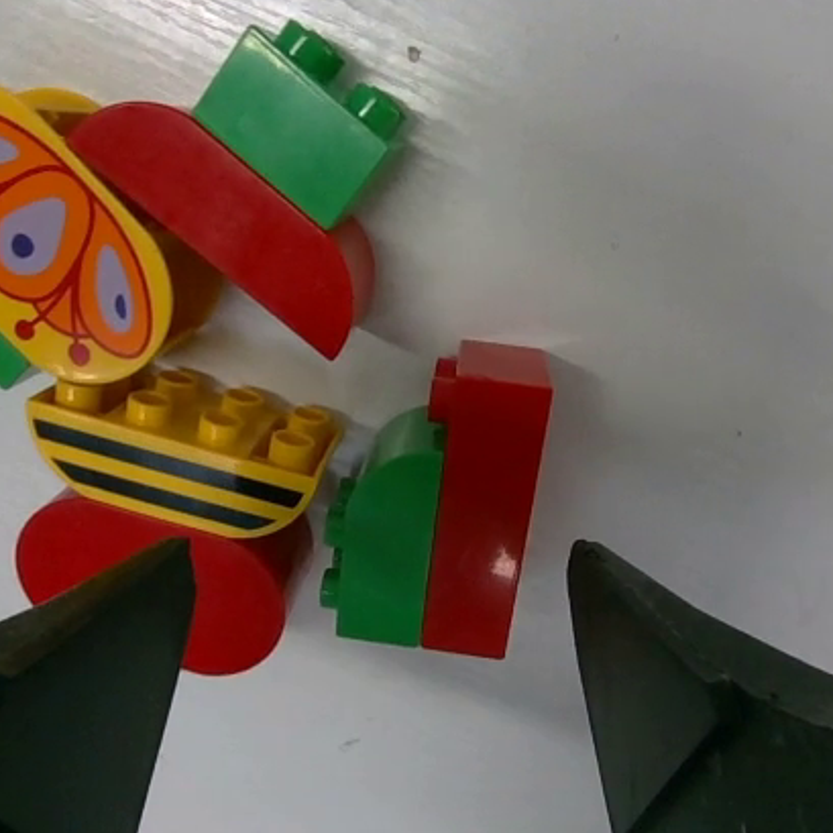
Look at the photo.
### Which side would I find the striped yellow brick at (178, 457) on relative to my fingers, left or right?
Left

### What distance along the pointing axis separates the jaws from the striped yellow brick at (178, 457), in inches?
1.0 in

